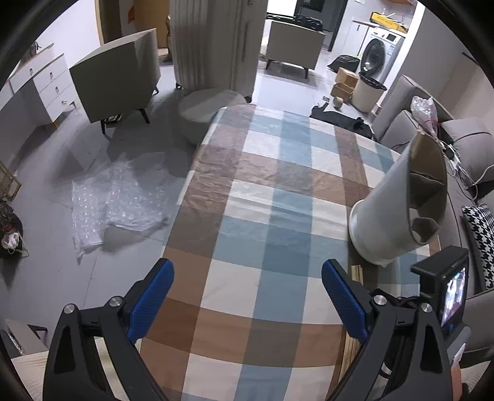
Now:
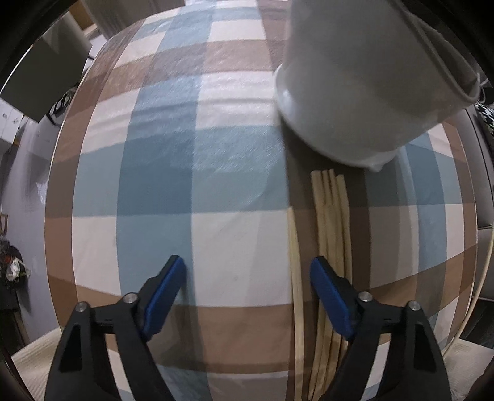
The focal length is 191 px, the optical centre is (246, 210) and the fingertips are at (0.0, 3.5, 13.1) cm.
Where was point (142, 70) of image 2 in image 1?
[271, 171]
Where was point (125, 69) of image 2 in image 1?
[254, 160]
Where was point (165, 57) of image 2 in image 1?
[286, 168]
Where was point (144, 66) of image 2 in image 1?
[272, 168]
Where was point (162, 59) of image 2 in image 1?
[284, 168]
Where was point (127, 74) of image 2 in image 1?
[258, 166]
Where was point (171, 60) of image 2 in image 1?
[291, 174]
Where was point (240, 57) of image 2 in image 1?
[331, 191]
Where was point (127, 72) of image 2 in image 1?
[256, 164]
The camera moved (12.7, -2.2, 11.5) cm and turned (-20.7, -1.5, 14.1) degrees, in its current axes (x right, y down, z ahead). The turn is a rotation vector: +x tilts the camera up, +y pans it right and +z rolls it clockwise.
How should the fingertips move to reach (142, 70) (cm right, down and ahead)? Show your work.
Same point in image 1: (271, 171)
Lens distortion: too large to triangulate
Depth: about 13.6 cm
Right of the camera: about -10.9 cm
Down from the camera: about -14.7 cm
From the fingertips = (right, down, depth) - fingertips = (-10.9, -14.7, 13.6) - (0.0, 3.5, 13.1) = (-10.9, -18.2, 0.5) cm
Between the fingers? no
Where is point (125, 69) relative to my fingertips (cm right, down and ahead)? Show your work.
Same point in image 1: (254, 160)
Lens distortion: too large to triangulate
Depth: about 13.8 cm
Right of the camera: about -13.8 cm
Down from the camera: about -16.1 cm
From the fingertips = (right, down, depth) - fingertips = (-13.8, -16.1, 13.8) - (0.0, 3.5, 13.1) = (-13.8, -19.6, 0.7) cm
Between the fingers? no
